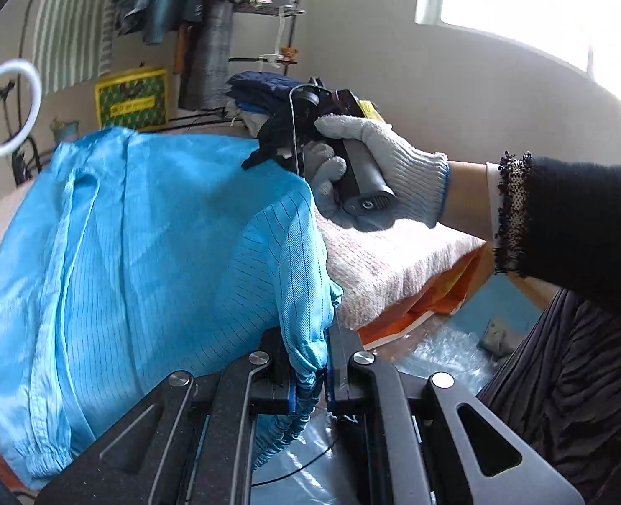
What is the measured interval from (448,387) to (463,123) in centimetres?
115.2

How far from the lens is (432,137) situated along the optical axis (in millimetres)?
1000

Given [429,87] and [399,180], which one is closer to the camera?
[399,180]

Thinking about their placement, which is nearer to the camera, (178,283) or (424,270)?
(178,283)

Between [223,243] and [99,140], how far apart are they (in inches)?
19.86

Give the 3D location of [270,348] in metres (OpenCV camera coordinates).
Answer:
(-0.014, 0.035, 0.090)

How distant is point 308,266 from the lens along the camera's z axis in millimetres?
102

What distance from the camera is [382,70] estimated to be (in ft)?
3.497

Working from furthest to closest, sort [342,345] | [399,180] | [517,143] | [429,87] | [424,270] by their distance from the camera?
[429,87], [517,143], [424,270], [399,180], [342,345]

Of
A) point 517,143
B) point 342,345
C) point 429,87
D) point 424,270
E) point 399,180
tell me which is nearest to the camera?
point 342,345

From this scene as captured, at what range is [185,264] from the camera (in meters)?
0.218

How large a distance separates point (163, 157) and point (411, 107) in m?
1.117

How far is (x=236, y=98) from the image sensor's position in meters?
0.502

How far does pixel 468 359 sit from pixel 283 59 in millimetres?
1456

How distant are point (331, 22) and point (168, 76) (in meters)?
1.068

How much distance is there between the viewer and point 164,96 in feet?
2.742

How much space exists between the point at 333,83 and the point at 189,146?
1320mm

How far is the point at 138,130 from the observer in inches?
33.48

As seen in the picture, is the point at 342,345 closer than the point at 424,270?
Yes

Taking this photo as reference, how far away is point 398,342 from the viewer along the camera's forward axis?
528 mm

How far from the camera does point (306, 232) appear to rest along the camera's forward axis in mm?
109

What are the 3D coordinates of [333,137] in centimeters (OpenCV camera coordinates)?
(1.8, -9.0, 18.8)

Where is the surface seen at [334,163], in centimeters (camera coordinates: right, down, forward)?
(1.7, -6.3, 17.6)
